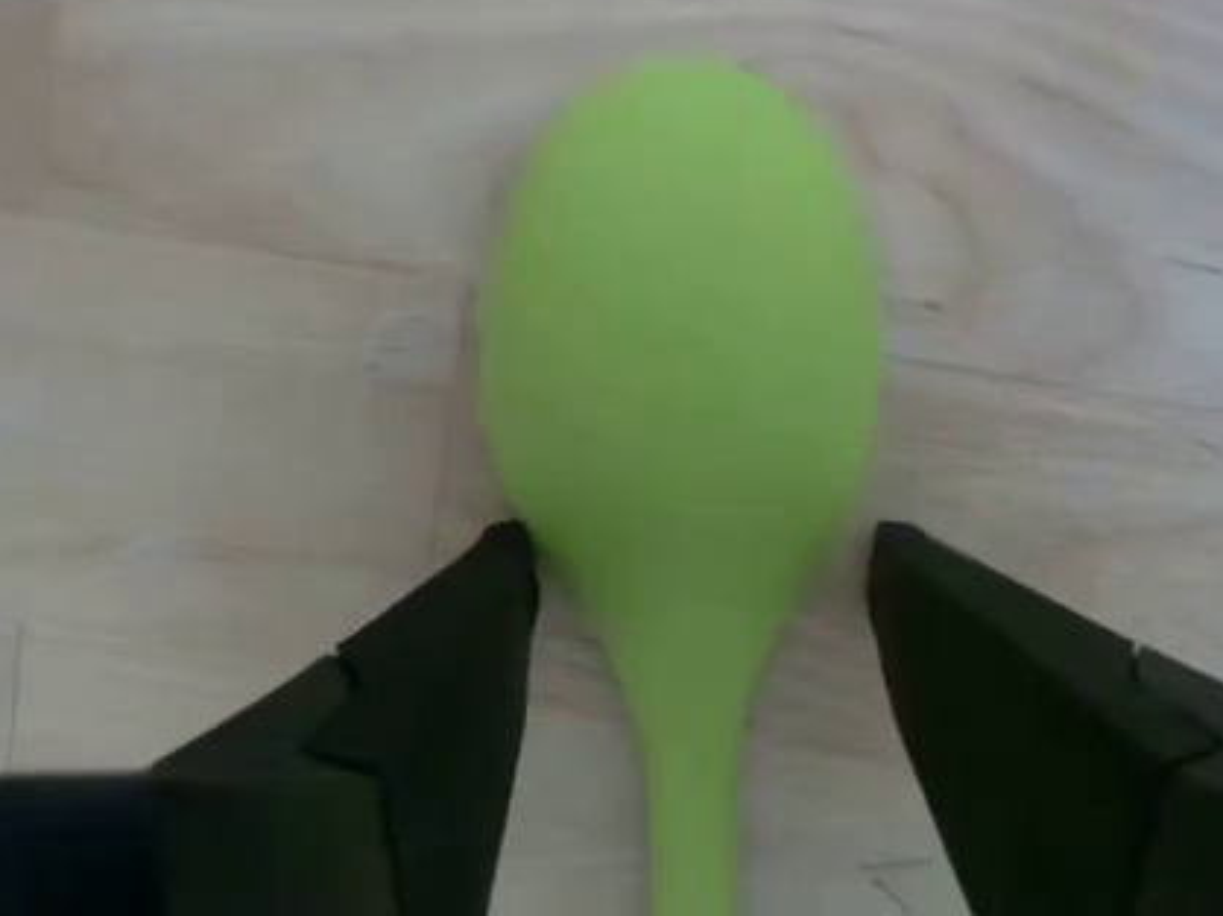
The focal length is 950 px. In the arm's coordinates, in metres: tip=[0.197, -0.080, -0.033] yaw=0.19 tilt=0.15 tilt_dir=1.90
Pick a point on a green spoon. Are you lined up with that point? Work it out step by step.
Green spoon: pixel (680, 419)
Going straight down, the gripper lands at: (692, 564)
Offset right in the image ≈ -0.002 m
Offset up in the image ≈ 0.022 m
Image right, in the arm's axes = (cos(yaw), sin(yaw)) = (cos(0.19), sin(0.19)) = (0.982, 0.189)
Image up, in the arm's axes = (-sin(yaw), cos(yaw)) = (-0.189, 0.982)
Move = offset right × image right + offset up × image up = -0.002 × (0.982, 0.189) + 0.022 × (-0.189, 0.982) = (-0.006, 0.021) m
Goal = tip + move = (0.197, -0.080) + (-0.006, 0.021) = (0.191, -0.059) m
Length of the move = √((-0.006)² + 0.021²) = 0.022 m
Lined up (within 0.02 m)? 0.022 ≥ 0.02, so no
